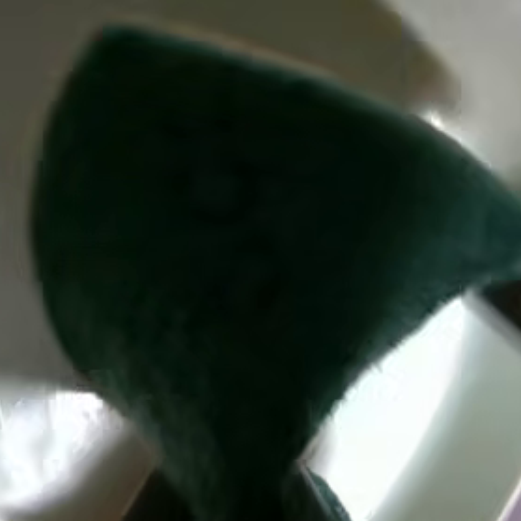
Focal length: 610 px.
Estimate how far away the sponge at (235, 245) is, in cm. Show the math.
Physical size: about 5.6 cm
Edge pixels: (68, 78), (361, 372)
Apparent size = sqrt((361 - 68)^2 + (372 - 78)^2) = 415 px
Distance = focal length * physical size / apparent size = 610 * 5.6 / 415 = 8.2 cm
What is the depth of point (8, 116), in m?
0.085
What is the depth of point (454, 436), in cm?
13.5
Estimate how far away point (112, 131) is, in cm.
8.2
